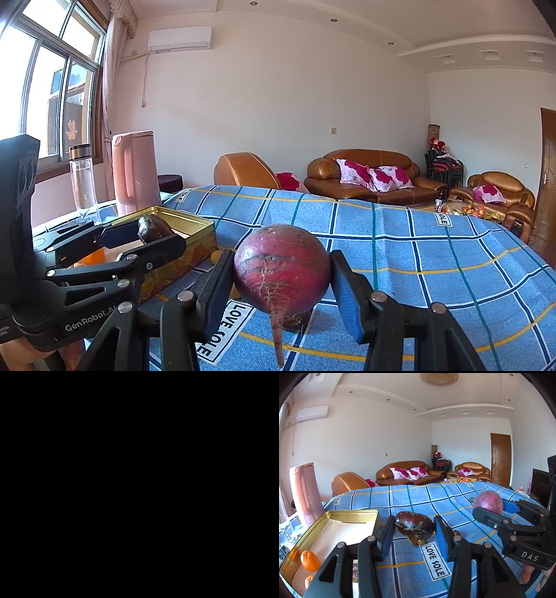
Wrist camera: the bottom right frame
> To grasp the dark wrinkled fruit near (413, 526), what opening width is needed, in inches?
~1.6 in.
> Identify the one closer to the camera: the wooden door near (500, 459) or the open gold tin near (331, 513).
The open gold tin.
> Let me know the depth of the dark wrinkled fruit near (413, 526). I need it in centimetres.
~9.8 cm.
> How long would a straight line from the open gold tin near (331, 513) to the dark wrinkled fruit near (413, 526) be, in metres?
~0.323 m.
